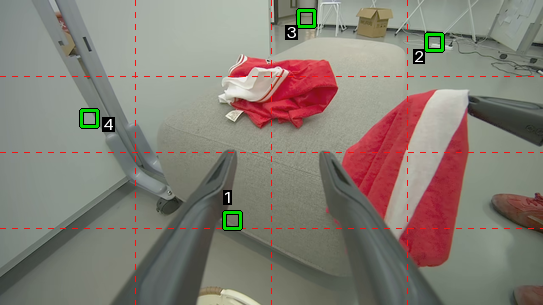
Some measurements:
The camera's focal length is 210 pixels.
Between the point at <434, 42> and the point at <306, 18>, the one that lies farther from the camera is the point at <306, 18>.
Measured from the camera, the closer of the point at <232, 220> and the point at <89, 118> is the point at <232, 220>.
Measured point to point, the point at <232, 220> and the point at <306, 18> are 507 centimeters apart.
